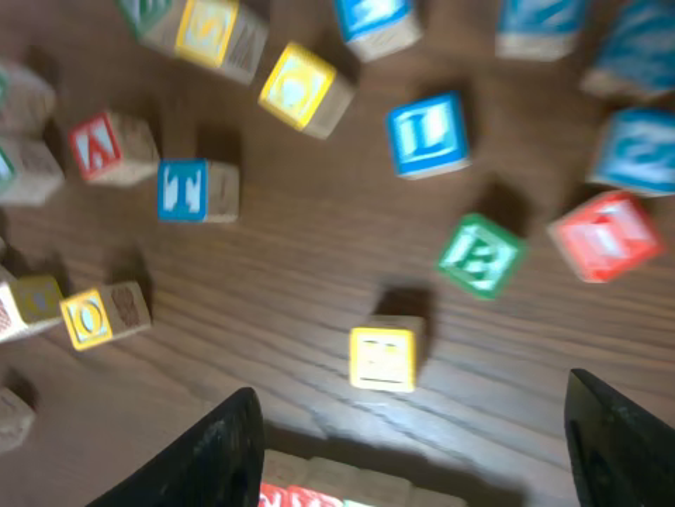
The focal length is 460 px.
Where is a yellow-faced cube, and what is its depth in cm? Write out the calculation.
Position in the image: (106, 311)
Edge pixels: (98, 289), (113, 340)
Size in pixels = sqrt((113 - 98)**2 + (340 - 289)**2) = 53 px
True size ~ 3.0 cm
Depth = focal length * true size / size in pixels = 460 * 3.0 / 53 = 26.0 cm
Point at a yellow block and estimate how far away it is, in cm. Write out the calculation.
Position in the image: (303, 75)
Edge pixels: (278, 116), (315, 56)
Size in pixels = sqrt((315 - 278)**2 + (116 - 56)**2) = 70 px
True size ~ 3.3 cm
Depth = focal length * true size / size in pixels = 460 * 3.3 / 70 = 21.7 cm
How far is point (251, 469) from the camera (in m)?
0.087
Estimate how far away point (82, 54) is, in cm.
28.4
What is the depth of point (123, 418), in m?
0.295
